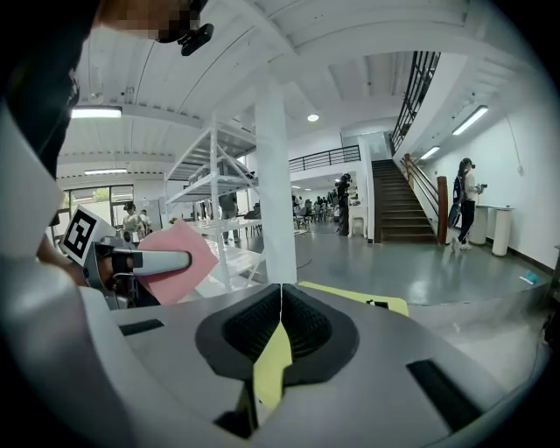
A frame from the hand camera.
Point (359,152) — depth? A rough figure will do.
I'd estimate 5.4 m.
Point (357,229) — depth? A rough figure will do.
I'd estimate 3.2 m.
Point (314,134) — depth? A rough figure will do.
I'd estimate 6.2 m.
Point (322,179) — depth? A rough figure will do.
I'd estimate 6.4 m.
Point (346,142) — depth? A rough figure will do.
I'd estimate 5.8 m.
